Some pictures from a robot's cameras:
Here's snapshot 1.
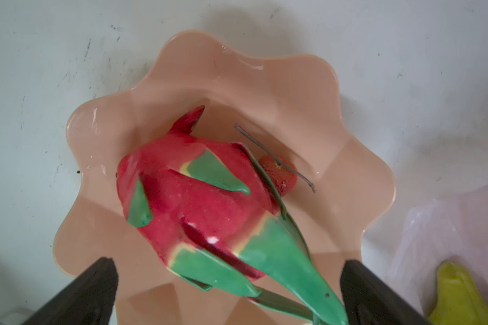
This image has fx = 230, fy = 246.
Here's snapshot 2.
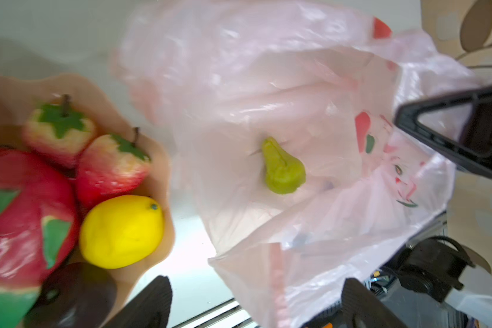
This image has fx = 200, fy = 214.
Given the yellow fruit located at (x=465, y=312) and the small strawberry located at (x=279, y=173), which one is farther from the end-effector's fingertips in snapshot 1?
the yellow fruit
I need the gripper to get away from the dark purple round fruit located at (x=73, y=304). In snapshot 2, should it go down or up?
up
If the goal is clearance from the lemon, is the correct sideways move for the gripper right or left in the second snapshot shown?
right
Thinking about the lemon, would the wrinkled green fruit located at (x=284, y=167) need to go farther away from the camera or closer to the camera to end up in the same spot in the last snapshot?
closer
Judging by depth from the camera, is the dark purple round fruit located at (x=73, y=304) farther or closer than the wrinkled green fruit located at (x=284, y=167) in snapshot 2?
closer
